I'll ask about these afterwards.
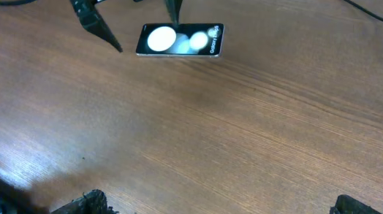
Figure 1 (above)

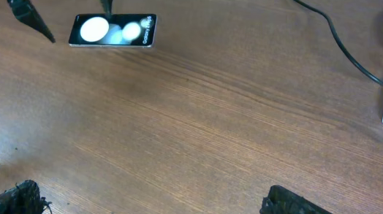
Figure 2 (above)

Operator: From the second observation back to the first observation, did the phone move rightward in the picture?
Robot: Yes.
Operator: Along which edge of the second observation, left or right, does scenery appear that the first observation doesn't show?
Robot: Right.
